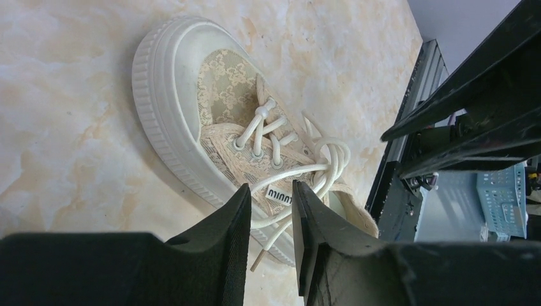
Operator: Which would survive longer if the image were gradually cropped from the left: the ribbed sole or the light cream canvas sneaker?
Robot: the light cream canvas sneaker
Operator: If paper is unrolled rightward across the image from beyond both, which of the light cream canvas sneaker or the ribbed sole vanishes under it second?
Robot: the light cream canvas sneaker
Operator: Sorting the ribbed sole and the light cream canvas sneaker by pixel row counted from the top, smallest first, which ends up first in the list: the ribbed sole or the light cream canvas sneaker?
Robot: the ribbed sole
